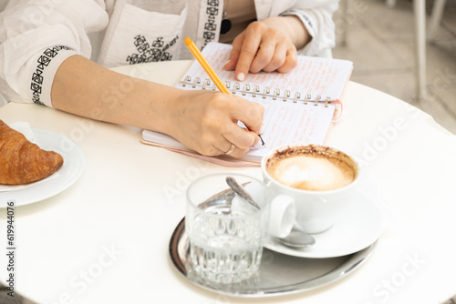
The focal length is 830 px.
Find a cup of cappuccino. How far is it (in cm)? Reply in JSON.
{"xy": [311, 183], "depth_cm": 71.9}
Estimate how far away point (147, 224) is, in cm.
76.5
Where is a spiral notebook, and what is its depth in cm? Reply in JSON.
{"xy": [278, 96], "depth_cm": 97.3}
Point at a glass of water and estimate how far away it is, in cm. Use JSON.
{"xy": [226, 227], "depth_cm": 67.9}
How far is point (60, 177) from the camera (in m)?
0.813
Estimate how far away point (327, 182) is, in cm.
72.3
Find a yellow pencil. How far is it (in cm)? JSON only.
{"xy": [209, 69], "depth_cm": 90.5}
